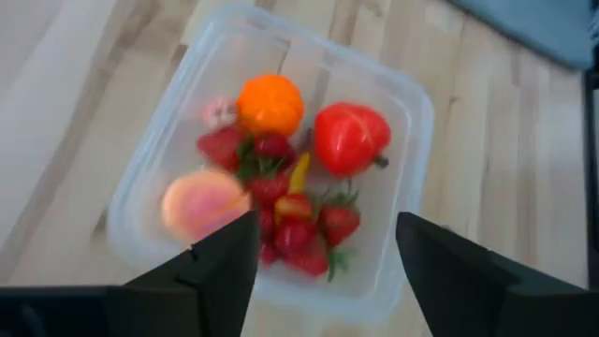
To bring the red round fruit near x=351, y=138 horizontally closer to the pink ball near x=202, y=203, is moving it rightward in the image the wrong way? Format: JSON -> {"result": "yes"}
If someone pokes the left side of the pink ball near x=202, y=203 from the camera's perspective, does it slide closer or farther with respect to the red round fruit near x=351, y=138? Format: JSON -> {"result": "closer"}
